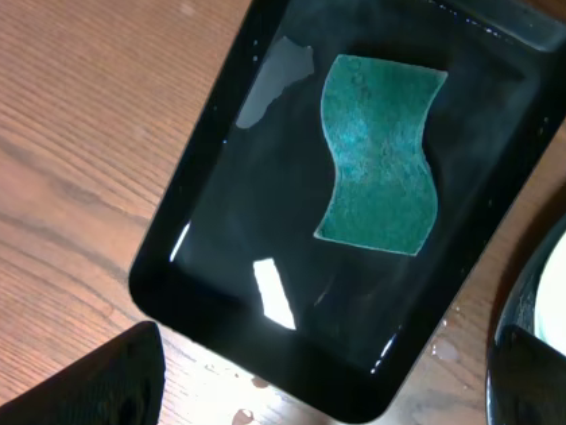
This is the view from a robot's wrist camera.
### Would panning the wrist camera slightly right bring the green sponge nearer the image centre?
yes

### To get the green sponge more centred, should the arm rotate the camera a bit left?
no

